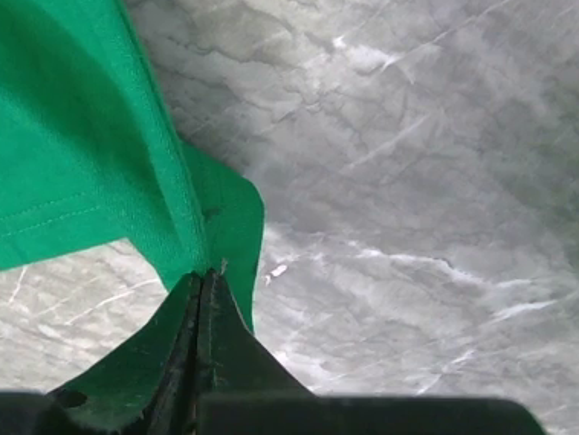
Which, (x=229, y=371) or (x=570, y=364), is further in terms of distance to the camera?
(x=570, y=364)

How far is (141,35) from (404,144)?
0.261 feet

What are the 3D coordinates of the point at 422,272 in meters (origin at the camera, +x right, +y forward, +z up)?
(0.045, 0.215, -0.019)

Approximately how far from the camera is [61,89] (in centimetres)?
15.1

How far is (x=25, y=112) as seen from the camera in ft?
0.494

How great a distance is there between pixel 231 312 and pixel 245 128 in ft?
0.232

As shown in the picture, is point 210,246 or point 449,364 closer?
point 210,246

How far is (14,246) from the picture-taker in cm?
19.1

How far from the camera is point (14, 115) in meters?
0.152

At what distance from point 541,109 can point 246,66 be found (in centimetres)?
8.2

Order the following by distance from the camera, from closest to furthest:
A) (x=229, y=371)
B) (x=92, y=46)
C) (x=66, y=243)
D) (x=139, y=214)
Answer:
1. (x=229, y=371)
2. (x=92, y=46)
3. (x=139, y=214)
4. (x=66, y=243)

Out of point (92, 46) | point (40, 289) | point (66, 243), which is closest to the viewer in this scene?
point (92, 46)

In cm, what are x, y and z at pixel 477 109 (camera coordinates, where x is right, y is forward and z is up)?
(5.1, 17.0, 3.0)

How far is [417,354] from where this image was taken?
0.815 feet

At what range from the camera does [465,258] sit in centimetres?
21.0

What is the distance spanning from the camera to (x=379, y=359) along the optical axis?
0.818 feet

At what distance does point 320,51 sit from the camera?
155 millimetres

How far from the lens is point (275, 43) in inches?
6.02

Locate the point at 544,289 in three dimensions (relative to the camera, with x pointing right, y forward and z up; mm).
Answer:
(90, 223, -25)

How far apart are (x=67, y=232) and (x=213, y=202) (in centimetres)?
5.5

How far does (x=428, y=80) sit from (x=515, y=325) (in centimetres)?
11.8

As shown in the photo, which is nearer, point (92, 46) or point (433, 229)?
point (92, 46)
